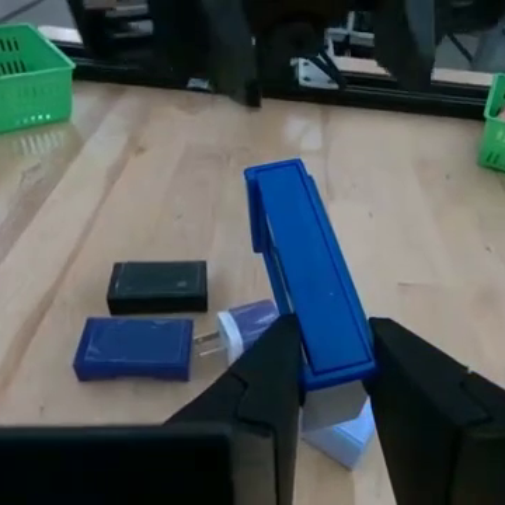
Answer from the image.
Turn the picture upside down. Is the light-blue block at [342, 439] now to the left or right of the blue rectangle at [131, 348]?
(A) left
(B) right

A

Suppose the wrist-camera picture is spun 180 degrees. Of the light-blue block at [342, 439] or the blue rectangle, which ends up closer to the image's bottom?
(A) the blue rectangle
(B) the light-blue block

A

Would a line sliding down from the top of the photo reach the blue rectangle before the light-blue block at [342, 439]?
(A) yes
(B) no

A

